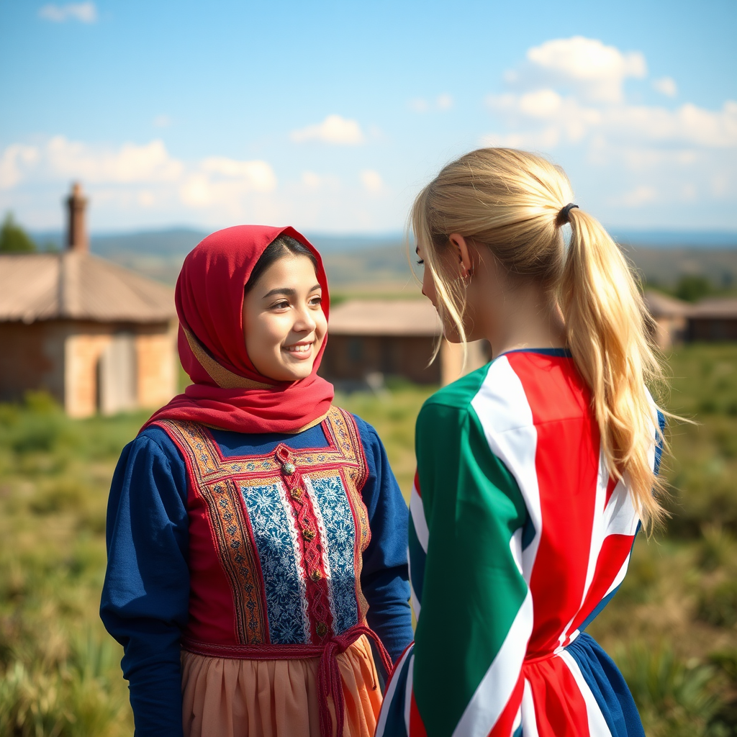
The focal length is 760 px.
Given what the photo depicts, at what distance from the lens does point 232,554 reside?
1.85 metres

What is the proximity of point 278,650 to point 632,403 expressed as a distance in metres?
1.04

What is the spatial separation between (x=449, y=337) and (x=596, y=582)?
0.61m

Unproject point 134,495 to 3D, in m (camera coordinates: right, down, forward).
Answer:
(-0.56, 0.30, 1.80)

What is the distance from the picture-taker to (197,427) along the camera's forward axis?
6.36 ft

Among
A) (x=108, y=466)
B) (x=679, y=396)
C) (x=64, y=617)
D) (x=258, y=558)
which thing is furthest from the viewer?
(x=679, y=396)

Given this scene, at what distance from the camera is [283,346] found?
1979 millimetres

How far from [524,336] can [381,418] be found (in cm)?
1942

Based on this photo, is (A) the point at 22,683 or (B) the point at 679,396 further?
(B) the point at 679,396

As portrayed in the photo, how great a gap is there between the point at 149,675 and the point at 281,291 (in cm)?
98

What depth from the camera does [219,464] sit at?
6.22ft

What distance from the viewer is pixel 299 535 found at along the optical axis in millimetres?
1909

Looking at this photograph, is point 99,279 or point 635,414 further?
point 99,279

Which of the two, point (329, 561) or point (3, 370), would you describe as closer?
point (329, 561)

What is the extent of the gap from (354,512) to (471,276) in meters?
0.74

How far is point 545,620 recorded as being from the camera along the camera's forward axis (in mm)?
1505

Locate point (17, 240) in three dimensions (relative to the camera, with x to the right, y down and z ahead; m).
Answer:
(-24.81, -9.08, 53.44)

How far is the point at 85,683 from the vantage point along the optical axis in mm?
4074

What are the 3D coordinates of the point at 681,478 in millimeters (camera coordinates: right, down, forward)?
(4248, 1488, 10242)

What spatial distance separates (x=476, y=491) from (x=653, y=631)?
18.5 ft

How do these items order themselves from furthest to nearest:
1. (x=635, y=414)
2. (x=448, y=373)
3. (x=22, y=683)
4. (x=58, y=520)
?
(x=448, y=373) → (x=58, y=520) → (x=22, y=683) → (x=635, y=414)

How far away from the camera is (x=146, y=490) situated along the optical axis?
179 centimetres

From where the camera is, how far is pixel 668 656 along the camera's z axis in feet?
15.3
